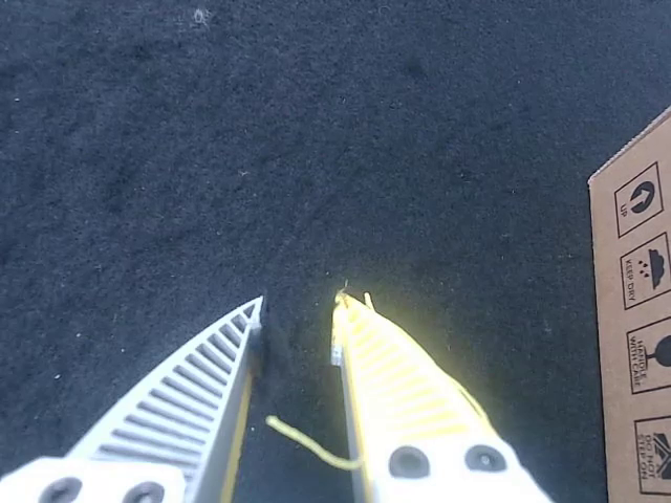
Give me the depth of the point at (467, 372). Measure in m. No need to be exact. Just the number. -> 0.18
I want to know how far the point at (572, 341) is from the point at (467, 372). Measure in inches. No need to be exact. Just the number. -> 2
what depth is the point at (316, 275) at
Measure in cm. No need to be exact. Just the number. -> 19
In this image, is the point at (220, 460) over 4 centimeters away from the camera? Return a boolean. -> true
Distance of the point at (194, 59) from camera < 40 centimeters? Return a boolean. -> true
